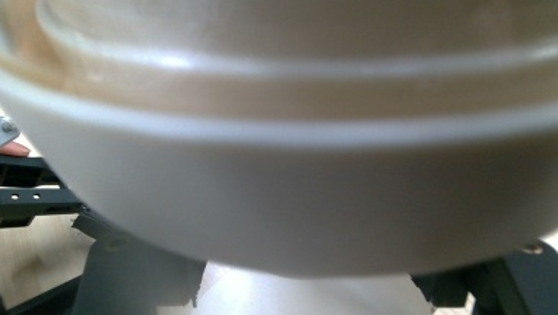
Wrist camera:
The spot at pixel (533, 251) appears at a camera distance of 6.4 centimeters.
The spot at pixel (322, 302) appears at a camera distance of 18.9 centimeters.
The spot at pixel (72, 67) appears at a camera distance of 16.0 centimeters.
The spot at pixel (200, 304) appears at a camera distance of 18.8 centimeters.
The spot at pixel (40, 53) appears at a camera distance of 16.6 centimeters.
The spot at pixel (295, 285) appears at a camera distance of 19.8 centimeters.
